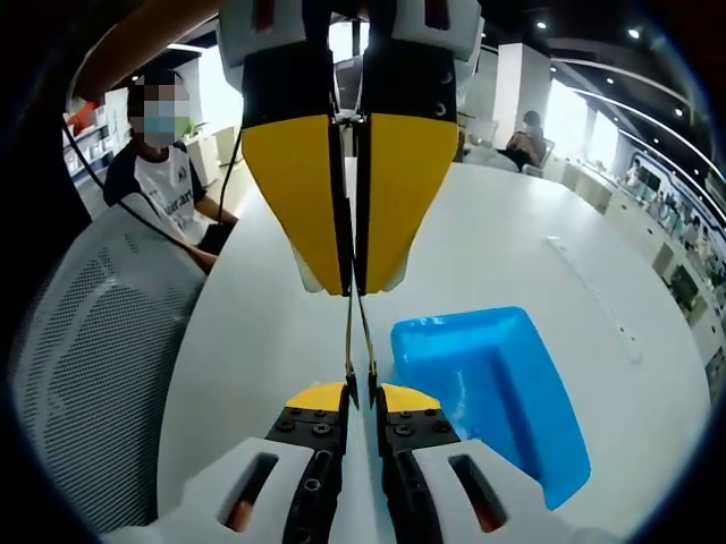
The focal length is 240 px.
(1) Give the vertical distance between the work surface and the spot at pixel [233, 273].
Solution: Relative to the work surface, the height of the spot at pixel [233, 273] is 0.000 m.
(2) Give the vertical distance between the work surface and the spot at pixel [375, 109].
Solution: The spot at pixel [375, 109] is 0.185 m above the work surface.
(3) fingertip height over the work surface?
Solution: The tool tip's height over the work surface is 0.057 m.
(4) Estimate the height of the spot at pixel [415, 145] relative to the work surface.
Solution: Relative to the work surface, the height of the spot at pixel [415, 145] is 0.177 m.
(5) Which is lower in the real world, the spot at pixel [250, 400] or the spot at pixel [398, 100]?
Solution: The one that's lower is the spot at pixel [250, 400].
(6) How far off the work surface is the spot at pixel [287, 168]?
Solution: Relative to the work surface, the height of the spot at pixel [287, 168] is 0.172 m.
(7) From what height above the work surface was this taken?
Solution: The lens's height over the work surface is 0.187 m.
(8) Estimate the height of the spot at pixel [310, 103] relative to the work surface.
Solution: Measured up from the work surface, the spot at pixel [310, 103] is at 0.187 m.
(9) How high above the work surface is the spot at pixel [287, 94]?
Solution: The spot at pixel [287, 94] is 0.190 m above the work surface.
